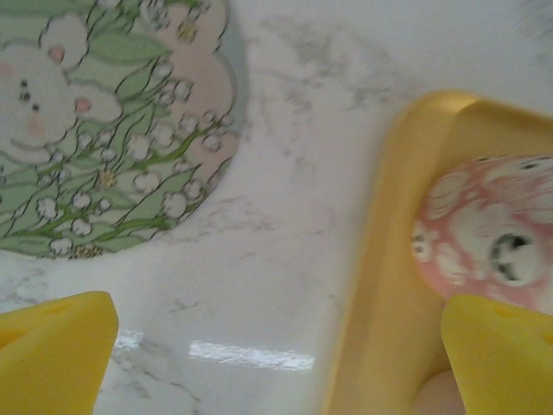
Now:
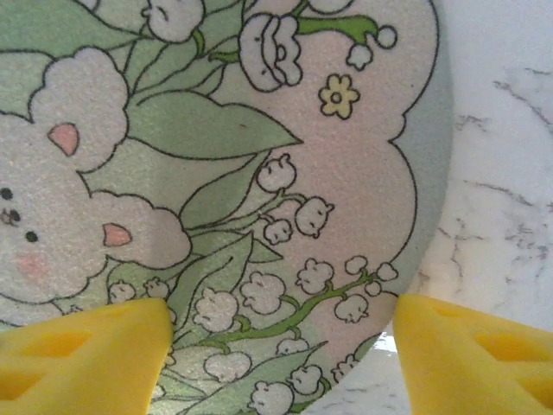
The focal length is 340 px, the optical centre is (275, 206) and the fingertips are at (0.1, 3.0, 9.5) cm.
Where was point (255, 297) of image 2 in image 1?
[158, 137]
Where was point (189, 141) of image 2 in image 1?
[119, 53]
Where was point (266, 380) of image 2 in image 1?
[170, 191]
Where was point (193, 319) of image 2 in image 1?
[125, 153]
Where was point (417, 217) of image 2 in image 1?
[237, 90]
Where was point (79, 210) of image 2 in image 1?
[63, 91]
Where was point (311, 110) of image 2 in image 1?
[175, 38]
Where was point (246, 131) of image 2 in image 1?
[146, 48]
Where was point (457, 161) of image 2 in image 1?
[250, 59]
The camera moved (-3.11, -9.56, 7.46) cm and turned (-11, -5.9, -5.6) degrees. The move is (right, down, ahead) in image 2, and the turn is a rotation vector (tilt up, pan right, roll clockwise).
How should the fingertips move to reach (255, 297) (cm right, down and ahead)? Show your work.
Same point in image 1: (158, 137)
Lens distortion: small
With the camera's turn undone = (158, 137) rotated by (11, 5.9, 5.6) degrees = (201, 59)
Disparity in y = 59 - 297 = -238 px
Pixels from centre = 59 - 206 = -147 px
Depth = (focal length * move down - pixels from centre * move ahead) / disparity = (340 * (-9.56) - (-147) * 7.46) / (-238) = (-3250.4 - (-1096.62)) / (-238) = -2153.78 / (-238) = 9.0 cm
Right of the camera = (x - centre x) * depth / focal length = (255 - 275) * 9.0 / 340 = -0.5 cm
Down from the camera = (y - centre y) * depth / focal length = (297 - 206) * 9.0 / 340 = 2.4 cm
Offset = (right, down, depth) - fingertips = (-0.5, 2.4, 9.0) - (0.1, 3.0, 9.5) = (-0.6, -0.6, -0.5) cm
Between the fingers? yes
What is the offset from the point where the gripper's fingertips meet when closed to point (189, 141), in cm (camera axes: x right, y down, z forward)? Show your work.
Same point in image 1: (119, 53)
Lens distortion: small
With the camera's turn undone = (119, 53) rotated by (11, 5.9, 5.6) degrees = (164, -40)
Disparity in y = -40 - 141 = -181 px
Pixels from centre = -40 - 206 = -246 px
Depth = (focal length * move down - pixels from centre * move ahead) / disparity = (340 * (-9.56) - (-246) * 7.46) / (-181) = (-3250.4 - (-1835.16)) / (-181) = -1415.24 / (-181) = 7.8 cm
Right of the camera = (x - centre x) * depth / focal length = (189 - 275) * 7.8 / 340 = -2.0 cm
Down from the camera = (y - centre y) * depth / focal length = (141 - 206) * 7.8 / 340 = -1.5 cm
Offset = (right, down, depth) - fingertips = (-2.0, -1.5, 7.8) - (0.1, 3.0, 9.5) = (-2.1, -4.5, -1.7) cm
Between the fingers? no
